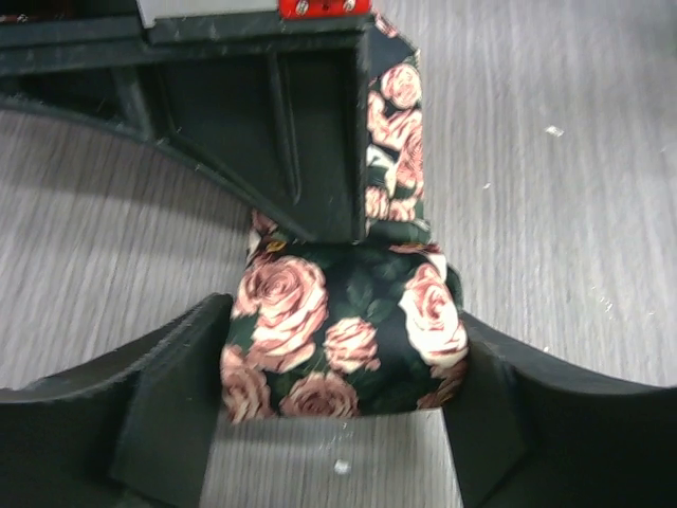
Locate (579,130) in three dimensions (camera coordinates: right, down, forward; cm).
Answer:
(12.4, -6.5, 21.3)

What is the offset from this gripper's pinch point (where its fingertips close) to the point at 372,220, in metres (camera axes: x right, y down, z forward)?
(0.015, -0.031, 0.001)

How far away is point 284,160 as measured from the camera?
12.5 cm

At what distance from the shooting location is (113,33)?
0.303ft

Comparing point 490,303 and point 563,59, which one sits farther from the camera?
point 563,59

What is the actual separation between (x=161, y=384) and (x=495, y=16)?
9.63 inches

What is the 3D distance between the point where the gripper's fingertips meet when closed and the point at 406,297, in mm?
42

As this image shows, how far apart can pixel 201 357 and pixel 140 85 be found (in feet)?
0.238

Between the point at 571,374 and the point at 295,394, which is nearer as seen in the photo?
the point at 571,374

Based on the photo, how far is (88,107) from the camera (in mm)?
107

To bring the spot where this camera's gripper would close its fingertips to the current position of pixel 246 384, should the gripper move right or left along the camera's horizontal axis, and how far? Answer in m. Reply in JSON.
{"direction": "left", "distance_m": 0.020}

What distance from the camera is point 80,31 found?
3.61 inches

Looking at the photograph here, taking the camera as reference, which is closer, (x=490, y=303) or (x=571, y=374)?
(x=571, y=374)

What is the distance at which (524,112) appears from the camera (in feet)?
0.686

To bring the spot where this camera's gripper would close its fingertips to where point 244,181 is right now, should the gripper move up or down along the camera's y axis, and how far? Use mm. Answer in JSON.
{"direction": "up", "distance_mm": 42}

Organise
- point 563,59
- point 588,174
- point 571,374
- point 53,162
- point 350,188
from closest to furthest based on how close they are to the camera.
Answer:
1. point 571,374
2. point 350,188
3. point 53,162
4. point 588,174
5. point 563,59

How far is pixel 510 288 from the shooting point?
178 millimetres

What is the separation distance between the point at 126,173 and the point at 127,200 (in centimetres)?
1.2

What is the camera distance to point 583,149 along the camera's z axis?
0.686 feet

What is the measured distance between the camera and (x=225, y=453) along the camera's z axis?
0.139 m

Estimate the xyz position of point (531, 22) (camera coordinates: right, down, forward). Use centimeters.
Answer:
(10.8, -13.1, 23.0)

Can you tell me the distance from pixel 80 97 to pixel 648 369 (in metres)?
0.234

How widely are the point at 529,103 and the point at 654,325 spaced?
12.2 centimetres

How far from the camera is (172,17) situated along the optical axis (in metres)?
0.086

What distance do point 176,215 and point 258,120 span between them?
0.203 feet

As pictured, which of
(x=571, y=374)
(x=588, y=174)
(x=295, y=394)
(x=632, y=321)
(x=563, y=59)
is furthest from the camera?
(x=563, y=59)

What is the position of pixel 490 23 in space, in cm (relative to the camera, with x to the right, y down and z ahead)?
(8.2, -12.7, 22.4)
